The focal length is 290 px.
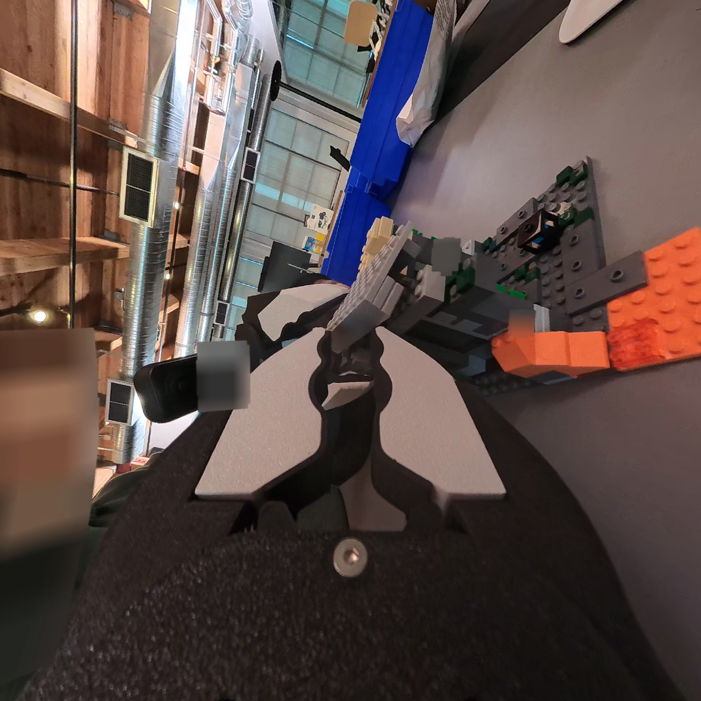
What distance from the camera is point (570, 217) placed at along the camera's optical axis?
0.155m

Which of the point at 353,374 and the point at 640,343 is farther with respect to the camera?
the point at 353,374

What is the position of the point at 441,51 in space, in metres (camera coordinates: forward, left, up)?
(0.415, -0.129, 0.422)

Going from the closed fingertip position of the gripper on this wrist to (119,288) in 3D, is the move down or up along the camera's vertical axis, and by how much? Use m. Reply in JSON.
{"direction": "up", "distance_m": 0.843}

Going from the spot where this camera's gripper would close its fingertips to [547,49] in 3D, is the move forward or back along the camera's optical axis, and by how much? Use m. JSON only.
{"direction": "forward", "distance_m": 0.093}

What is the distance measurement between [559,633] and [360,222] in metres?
0.611

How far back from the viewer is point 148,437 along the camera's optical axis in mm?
4583

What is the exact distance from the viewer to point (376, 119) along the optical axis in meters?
0.544

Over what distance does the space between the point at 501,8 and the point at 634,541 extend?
21.58 inches

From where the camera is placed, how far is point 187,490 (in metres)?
0.063

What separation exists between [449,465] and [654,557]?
9.1cm

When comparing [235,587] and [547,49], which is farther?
[547,49]

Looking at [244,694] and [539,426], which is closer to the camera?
[244,694]

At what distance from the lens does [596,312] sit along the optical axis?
12.7 cm

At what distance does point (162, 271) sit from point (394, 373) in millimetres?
4410

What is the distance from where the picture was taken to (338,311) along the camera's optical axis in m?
0.154

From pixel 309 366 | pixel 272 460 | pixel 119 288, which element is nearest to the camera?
pixel 272 460

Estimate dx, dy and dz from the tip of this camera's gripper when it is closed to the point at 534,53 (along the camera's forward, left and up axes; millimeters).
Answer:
(111, -159, 250)

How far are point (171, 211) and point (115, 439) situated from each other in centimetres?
316.8

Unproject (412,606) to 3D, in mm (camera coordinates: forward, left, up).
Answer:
(44, -9, -38)

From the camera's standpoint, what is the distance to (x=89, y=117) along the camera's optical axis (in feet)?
8.731

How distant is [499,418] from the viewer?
81 millimetres

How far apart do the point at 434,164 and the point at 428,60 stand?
12.2 cm

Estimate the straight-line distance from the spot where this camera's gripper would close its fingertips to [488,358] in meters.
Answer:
0.095

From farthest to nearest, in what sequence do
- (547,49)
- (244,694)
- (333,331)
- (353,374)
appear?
1. (547,49)
2. (353,374)
3. (333,331)
4. (244,694)

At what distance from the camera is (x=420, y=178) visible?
1.603 ft

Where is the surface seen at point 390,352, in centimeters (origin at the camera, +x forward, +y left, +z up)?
(10.9, -1.5, -0.1)
